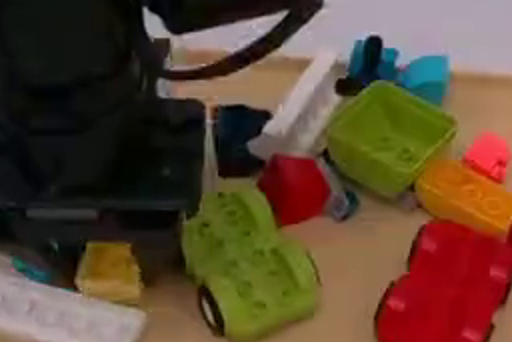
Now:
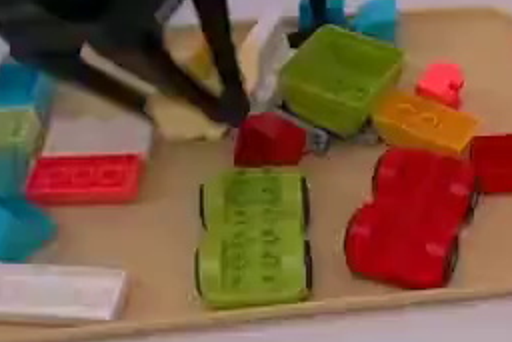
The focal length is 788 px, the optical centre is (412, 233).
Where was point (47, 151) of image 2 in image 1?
hidden
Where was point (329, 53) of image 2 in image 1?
[380, 109]
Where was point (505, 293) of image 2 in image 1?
out of view
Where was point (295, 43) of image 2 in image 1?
[343, 90]
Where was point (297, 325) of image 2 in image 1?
out of view
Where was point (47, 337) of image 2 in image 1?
out of view
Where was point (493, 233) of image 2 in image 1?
out of view
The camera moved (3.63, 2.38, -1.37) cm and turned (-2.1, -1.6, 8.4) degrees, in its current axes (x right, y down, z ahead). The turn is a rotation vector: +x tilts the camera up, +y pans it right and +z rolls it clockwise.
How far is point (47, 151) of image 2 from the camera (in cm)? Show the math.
Same point in image 1: hidden, so can't triangulate
Depth ≈ 48.8 cm
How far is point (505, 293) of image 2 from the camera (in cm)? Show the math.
Same point in image 1: out of view, so can't triangulate
Depth ≈ 44.0 cm
